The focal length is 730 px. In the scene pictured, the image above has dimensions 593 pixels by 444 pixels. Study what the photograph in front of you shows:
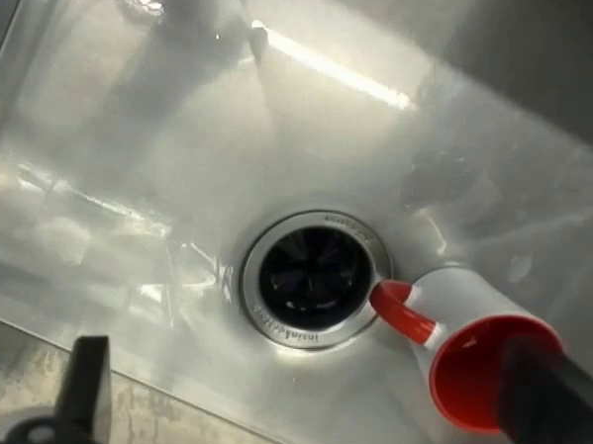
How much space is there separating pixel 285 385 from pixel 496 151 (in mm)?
242

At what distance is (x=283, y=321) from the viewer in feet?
1.931

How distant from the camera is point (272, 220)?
55.5 cm

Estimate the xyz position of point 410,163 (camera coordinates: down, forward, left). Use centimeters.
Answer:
(-4.2, 55.6, -8.0)

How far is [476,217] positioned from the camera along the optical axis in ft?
1.896

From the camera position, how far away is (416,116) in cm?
54.4

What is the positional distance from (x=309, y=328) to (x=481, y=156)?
18.3 cm

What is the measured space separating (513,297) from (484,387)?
0.429 ft

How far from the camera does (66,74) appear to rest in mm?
493

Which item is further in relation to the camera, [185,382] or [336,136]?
[185,382]

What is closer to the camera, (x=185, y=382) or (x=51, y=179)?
(x=51, y=179)

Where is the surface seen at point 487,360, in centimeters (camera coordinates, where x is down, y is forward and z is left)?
(9.0, 49.0, -12.0)

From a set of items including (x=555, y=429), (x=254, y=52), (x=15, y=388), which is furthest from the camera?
(x=15, y=388)

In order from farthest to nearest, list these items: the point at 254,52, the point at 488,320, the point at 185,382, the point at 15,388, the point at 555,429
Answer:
1. the point at 185,382
2. the point at 15,388
3. the point at 254,52
4. the point at 488,320
5. the point at 555,429

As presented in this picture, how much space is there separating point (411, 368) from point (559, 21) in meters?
0.279

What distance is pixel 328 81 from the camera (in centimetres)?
52.6

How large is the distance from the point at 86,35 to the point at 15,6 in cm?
5.0

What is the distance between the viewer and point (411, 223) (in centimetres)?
57.3

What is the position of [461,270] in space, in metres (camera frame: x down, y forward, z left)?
(0.038, 0.583, -0.123)

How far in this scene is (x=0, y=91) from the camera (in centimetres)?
48.7

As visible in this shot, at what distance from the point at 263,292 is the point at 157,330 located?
90 mm

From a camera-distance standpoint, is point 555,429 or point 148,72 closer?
point 555,429

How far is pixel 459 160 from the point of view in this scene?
561mm
